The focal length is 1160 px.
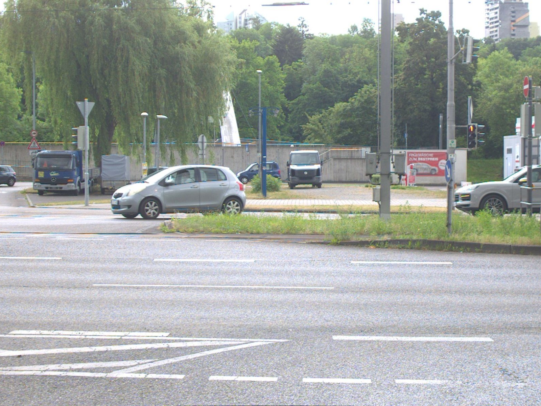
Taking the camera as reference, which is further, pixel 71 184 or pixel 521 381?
pixel 71 184

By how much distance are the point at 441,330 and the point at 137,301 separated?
3.68m

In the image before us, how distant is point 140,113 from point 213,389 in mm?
61221

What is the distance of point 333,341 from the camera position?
1071 cm

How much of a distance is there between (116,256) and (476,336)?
29.7 ft

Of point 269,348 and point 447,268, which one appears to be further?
point 447,268

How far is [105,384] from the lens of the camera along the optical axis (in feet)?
27.5

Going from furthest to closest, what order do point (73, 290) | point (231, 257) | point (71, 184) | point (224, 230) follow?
point (71, 184) → point (224, 230) → point (231, 257) → point (73, 290)

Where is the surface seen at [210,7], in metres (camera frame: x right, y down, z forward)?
(-4.04, -13.09, 77.96)

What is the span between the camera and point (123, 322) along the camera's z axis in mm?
11797

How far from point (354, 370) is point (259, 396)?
1.38 meters

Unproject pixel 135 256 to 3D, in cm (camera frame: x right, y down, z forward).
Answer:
(-221, 86, 1885)

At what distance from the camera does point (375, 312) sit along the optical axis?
12.6 m

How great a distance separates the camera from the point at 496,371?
9192 mm

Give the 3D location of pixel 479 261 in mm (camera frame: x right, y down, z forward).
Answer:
(3316, 917, 18438)

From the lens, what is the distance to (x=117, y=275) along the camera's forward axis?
16005mm

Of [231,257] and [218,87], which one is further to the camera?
[218,87]

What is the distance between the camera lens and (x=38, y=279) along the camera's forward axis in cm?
1569

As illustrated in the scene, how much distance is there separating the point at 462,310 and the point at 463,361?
3184 millimetres

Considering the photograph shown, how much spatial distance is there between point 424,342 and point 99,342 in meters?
2.99

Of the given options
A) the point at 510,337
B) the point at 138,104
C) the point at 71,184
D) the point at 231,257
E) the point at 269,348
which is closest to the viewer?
the point at 269,348

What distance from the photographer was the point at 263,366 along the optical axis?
30.6 feet

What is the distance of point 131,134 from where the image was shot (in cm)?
7700
